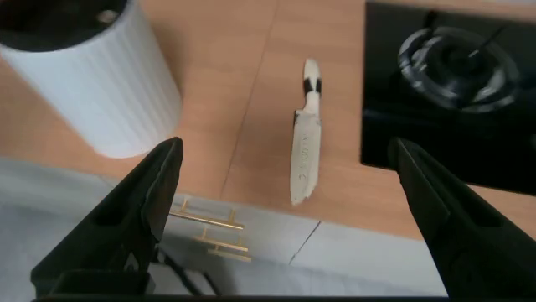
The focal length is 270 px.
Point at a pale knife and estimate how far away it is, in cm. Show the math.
Pixel: (305, 137)
Opposite edges: (293, 131), (321, 133)
Apparent size = sqrt((321 - 293)^2 + (133 - 131)^2) = 28 px
Physical size ≈ 4.4 cm
Distance from the camera = focal length * physical size / apparent size = 270 * 4.4 / 28 = 42.4 cm
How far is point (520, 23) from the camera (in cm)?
58.8
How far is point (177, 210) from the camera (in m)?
0.525
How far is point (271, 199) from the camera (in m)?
0.396
